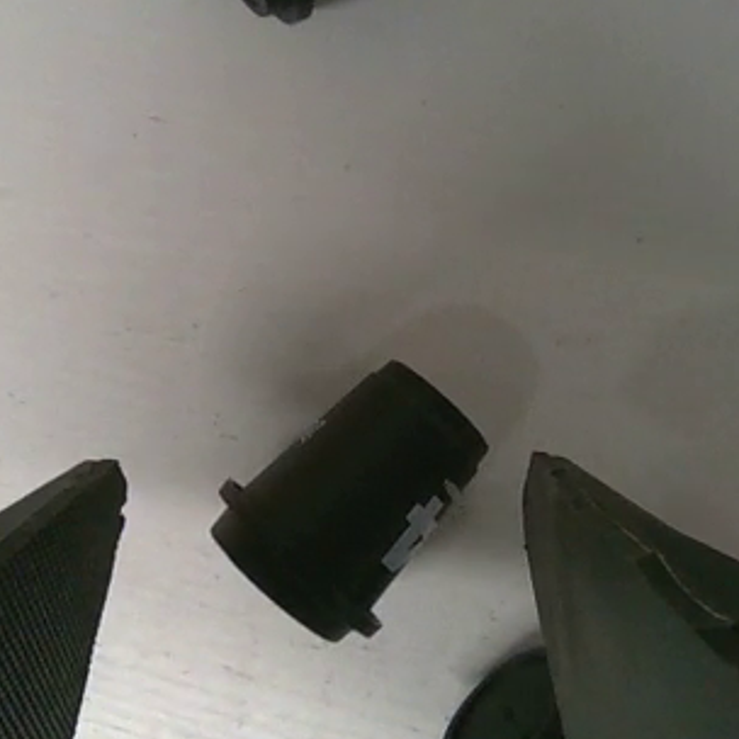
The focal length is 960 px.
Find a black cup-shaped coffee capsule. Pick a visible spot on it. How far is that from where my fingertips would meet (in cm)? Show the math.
Where the fingertips would meet: pixel (286, 489), depth ≈ 14.9 cm
Black cup-shaped coffee capsule: pixel (341, 511), depth ≈ 15.5 cm
Ahead = object depth - fingertip depth = 15.5 - 14.9 = 0.6 cm
Right of the fingertips ≈ 0.9 cm
Down from the fingertips ≈ 0.4 cm
Distance = sqrt(ahead^2 + right^2 + down^2) = sqrt(0.6^2 + 0.9^2 + 0.4^2) = 1.2 cm
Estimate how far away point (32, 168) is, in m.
0.188
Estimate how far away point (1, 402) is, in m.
0.190
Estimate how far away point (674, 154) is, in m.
0.176
